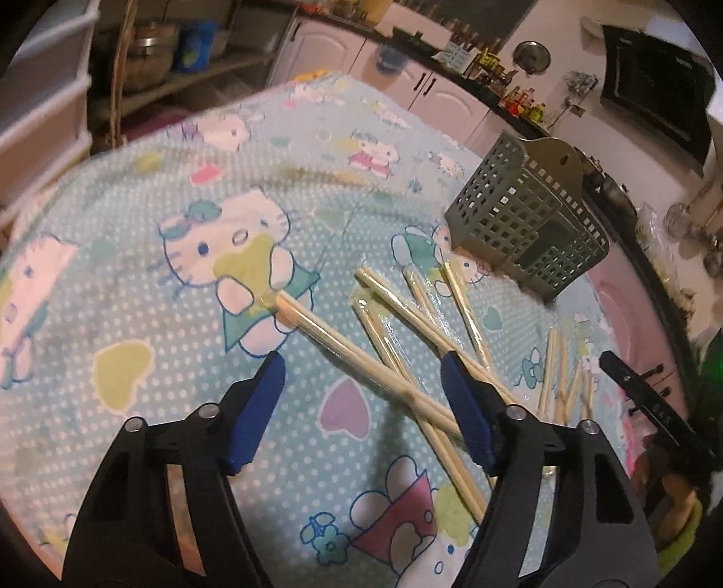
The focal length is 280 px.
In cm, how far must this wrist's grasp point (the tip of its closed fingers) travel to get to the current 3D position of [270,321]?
4.8

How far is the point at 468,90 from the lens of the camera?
1.201 metres

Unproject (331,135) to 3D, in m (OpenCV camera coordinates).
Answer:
(-0.034, -0.177, 0.288)

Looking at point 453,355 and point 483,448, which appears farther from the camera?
point 453,355

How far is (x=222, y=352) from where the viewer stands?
4.45 inches

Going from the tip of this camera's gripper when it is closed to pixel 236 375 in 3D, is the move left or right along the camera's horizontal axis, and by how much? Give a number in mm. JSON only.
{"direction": "left", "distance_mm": 55}

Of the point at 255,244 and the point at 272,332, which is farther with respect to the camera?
the point at 255,244

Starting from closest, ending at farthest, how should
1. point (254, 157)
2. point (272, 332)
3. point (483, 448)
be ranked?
point (483, 448)
point (272, 332)
point (254, 157)

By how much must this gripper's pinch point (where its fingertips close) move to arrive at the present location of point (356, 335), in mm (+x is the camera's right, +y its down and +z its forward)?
(-2, -9, 22)

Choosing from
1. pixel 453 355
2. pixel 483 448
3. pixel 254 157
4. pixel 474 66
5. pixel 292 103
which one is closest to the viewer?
pixel 483 448

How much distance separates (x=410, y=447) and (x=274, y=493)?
72 millimetres

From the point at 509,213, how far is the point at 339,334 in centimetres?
19.3

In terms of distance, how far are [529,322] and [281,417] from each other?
0.251 m

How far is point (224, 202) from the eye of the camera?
0.161 metres

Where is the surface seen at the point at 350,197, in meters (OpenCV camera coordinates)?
(-0.008, -0.076, 0.226)

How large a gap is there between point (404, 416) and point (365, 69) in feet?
5.319

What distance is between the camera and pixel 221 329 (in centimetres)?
11.9

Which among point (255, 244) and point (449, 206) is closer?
point (255, 244)

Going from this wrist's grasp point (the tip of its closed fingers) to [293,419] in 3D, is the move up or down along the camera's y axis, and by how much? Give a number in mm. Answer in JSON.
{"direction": "down", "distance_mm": 23}

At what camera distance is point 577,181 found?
0.242 metres

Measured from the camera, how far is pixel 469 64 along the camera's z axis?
1408 millimetres

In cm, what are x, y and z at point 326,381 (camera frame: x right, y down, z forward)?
(-1.6, 4.5, 12.9)

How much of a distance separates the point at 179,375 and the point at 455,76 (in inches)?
67.55

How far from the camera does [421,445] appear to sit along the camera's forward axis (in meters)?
0.130

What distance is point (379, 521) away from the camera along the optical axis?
0.096m

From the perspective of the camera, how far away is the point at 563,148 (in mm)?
220
